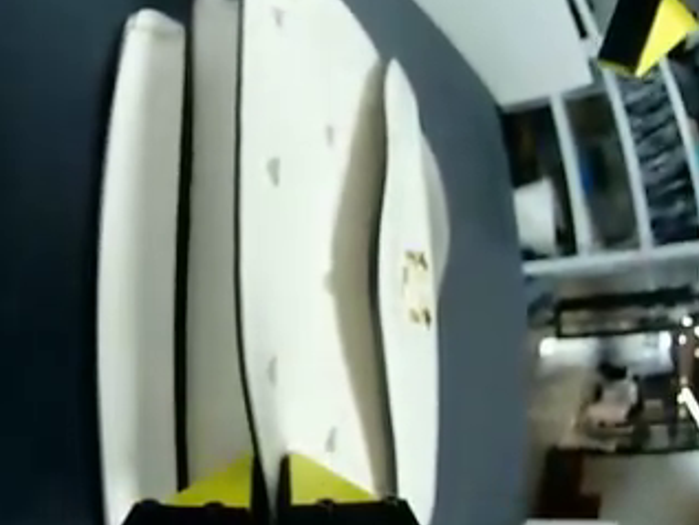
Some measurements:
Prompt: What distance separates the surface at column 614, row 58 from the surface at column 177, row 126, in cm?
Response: 16

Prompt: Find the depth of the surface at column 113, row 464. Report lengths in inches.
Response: 5

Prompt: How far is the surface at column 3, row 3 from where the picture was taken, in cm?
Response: 10

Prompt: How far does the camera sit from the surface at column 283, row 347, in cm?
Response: 11

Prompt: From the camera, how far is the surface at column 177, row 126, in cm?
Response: 16

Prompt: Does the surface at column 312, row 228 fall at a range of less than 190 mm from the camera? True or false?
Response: true

